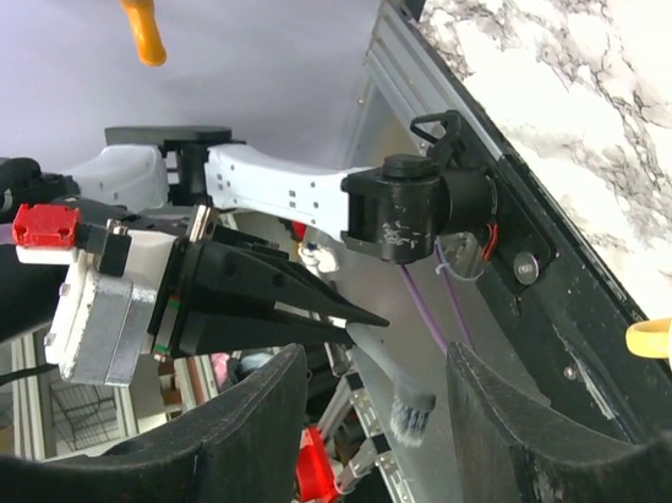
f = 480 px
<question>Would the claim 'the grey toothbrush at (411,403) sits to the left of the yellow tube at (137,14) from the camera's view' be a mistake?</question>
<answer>Yes</answer>
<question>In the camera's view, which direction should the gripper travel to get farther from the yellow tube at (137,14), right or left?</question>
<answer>Right</answer>
